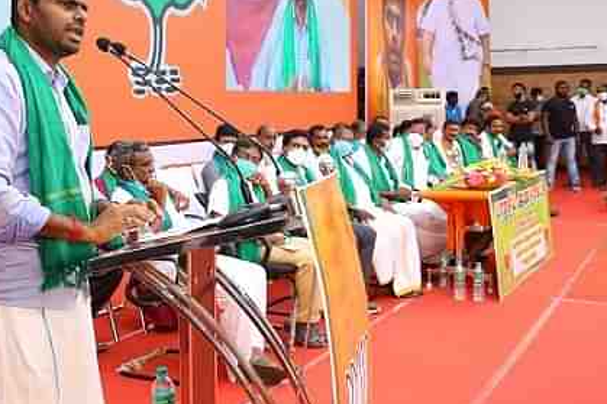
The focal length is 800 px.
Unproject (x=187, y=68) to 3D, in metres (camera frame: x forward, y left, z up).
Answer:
(6.60, 0.97, 1.12)

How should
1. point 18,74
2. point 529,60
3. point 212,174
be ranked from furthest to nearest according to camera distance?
point 529,60 > point 212,174 > point 18,74

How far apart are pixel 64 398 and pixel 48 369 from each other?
0.25 ft

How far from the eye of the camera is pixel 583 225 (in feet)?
27.0

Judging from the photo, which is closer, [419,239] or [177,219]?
[177,219]

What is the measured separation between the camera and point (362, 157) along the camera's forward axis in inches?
231

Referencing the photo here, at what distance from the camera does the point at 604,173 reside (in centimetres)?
1200

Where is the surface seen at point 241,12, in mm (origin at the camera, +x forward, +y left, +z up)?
(7370, 582, 1776)

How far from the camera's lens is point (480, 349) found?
13.4 feet

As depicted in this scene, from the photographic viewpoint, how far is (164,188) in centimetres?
405

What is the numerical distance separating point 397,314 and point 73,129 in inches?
134

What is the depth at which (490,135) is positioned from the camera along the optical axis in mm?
8084

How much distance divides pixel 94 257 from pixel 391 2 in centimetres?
1016

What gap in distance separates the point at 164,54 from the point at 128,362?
3.22 m

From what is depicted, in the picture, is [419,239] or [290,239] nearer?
[290,239]

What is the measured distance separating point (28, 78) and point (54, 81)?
4.8 inches

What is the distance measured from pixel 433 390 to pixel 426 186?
333cm

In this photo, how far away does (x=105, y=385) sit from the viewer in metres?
3.47

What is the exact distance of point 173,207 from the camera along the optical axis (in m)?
4.19

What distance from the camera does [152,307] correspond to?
13.7 ft

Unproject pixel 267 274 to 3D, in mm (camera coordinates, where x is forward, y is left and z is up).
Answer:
(4149, 189, -375)

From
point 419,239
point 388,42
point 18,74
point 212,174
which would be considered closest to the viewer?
point 18,74
